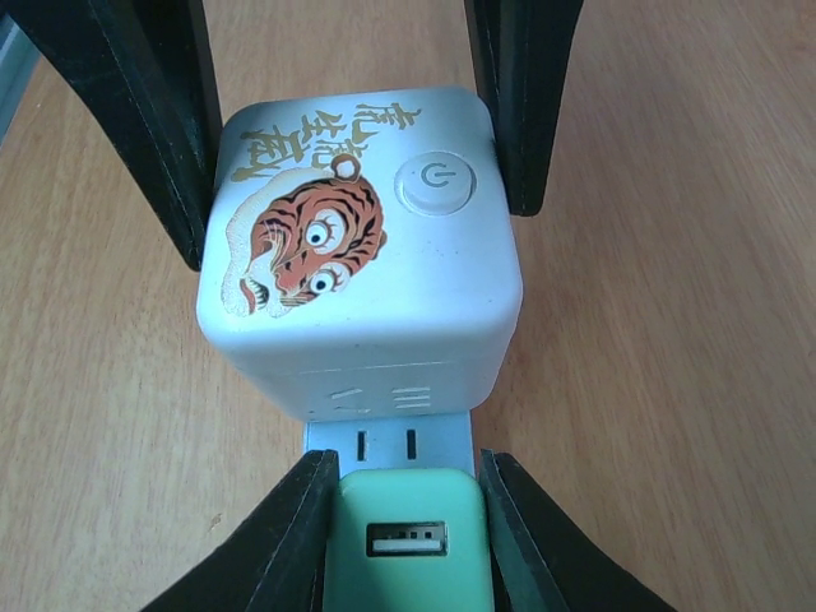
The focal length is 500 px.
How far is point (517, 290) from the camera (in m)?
0.08
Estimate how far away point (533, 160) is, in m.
0.09
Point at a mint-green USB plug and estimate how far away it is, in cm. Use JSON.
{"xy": [409, 547], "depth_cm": 7.6}
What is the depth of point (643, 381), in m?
0.16
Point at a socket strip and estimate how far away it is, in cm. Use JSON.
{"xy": [435, 440], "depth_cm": 11.9}
